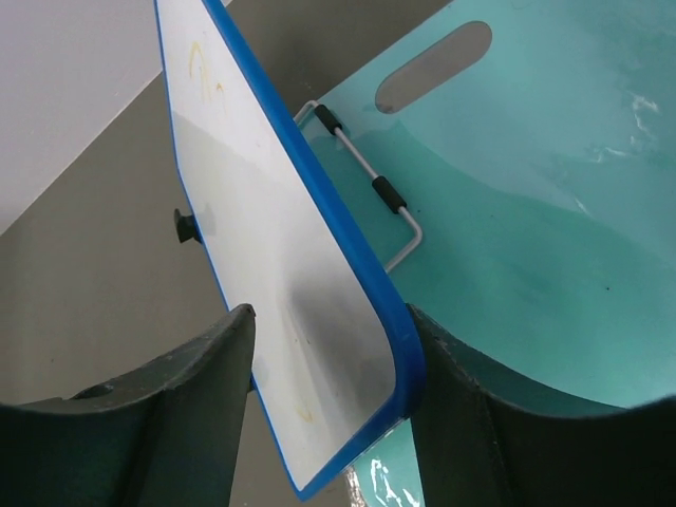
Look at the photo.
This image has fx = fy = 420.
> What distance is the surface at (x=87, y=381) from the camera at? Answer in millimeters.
479 mm
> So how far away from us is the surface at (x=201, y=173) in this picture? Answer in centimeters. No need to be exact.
27 cm
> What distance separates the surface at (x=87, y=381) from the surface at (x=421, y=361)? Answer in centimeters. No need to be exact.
51 cm
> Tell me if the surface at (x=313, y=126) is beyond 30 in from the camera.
Nope
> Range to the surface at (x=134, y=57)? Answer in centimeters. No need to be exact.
47 cm
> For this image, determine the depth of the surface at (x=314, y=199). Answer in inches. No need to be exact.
4 in
